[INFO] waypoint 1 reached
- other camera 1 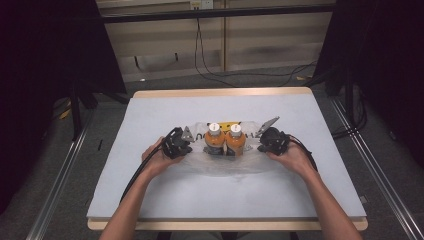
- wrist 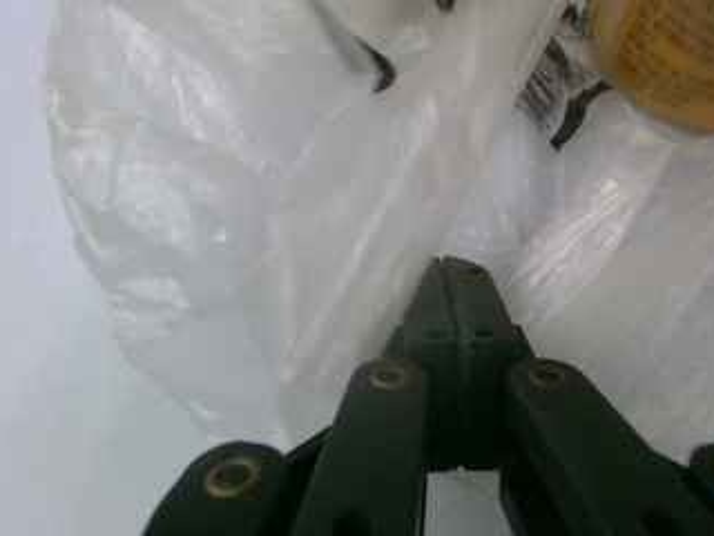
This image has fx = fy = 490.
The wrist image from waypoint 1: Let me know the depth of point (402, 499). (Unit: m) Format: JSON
{"estimate_m": 0.051}
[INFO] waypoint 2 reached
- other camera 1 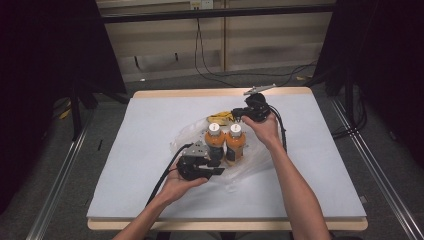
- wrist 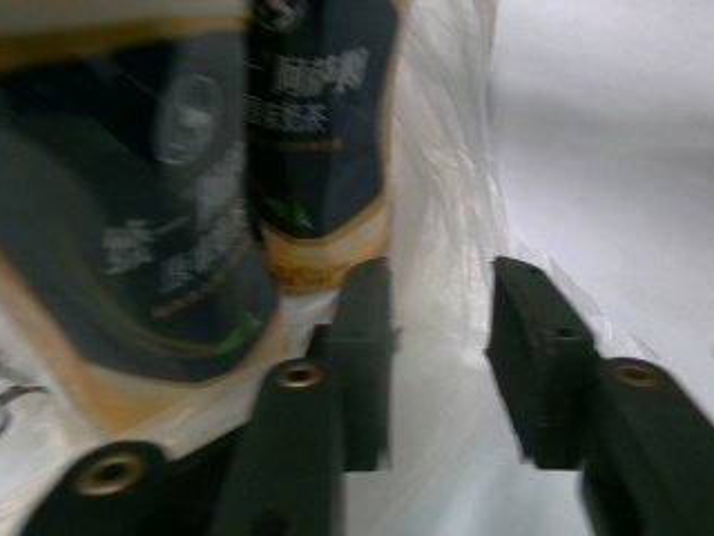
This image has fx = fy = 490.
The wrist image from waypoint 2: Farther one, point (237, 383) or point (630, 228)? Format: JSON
{"estimate": "point (630, 228)"}
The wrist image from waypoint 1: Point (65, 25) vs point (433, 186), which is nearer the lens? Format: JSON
{"estimate": "point (433, 186)"}
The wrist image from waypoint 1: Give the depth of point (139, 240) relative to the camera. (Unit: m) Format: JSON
{"estimate_m": 0.128}
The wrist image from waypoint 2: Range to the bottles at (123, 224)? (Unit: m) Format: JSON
{"estimate_m": 0.077}
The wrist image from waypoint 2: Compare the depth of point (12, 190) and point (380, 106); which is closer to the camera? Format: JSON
{"estimate": "point (12, 190)"}
